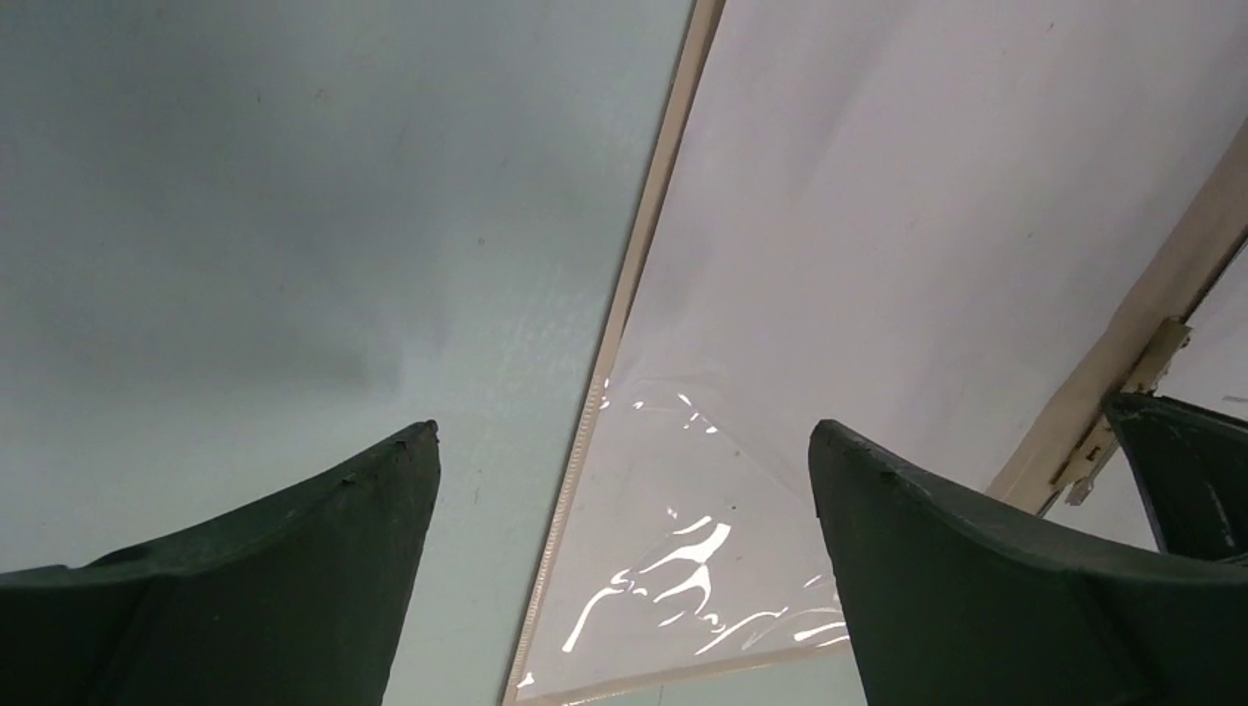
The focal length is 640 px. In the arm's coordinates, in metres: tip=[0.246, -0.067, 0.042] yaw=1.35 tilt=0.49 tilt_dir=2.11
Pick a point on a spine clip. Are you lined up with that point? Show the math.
Spine clip: pixel (1095, 443)
Spot straight below the gripper: (579, 365)
Error right in the picture ≈ 0.267 m
Error up in the picture ≈ -0.108 m
Picture right, in the arm's axes = (cos(yaw), sin(yaw)) = (cos(1.35), sin(1.35)) = (0.219, 0.976)
Picture up, in the arm's axes = (-sin(yaw), cos(yaw)) = (-0.976, 0.219)
Move = error right × picture right + error up × picture up = 0.267 × (0.219, 0.976) + (-0.108) × (-0.976, 0.219) = (0.164, 0.237) m
New position = tip + move = (0.246, -0.067) + (0.164, 0.237) = (0.410, 0.170) m
Length of the move = √(0.164² + 0.237²) = 0.288 m
Lined up (within 0.02 m)? 0.288 ≥ 0.02, so no
